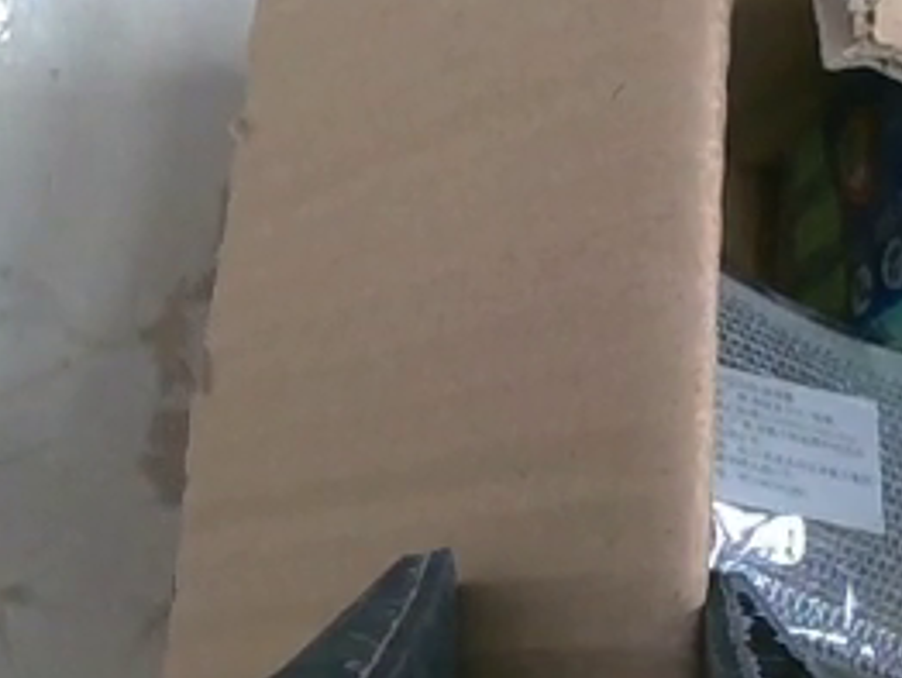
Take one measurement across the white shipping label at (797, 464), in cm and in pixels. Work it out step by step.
True span ≈ 2.5 cm
Edge pixels: (789, 510), (812, 391)
Span in the image = sqrt((812 - 789)^2 + (510 - 391)^2) = 121 px
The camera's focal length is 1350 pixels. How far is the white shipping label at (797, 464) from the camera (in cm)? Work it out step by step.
Distance = focal length * true span / span in the image = 1350 * 2.5 / 121 = 27.9 cm
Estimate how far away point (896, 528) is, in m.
0.272
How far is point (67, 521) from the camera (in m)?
0.265
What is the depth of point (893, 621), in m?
0.267
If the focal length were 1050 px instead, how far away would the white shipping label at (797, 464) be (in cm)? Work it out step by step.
Distance = focal length * true span / span in the image = 1050 * 2.5 / 121 = 21.7 cm
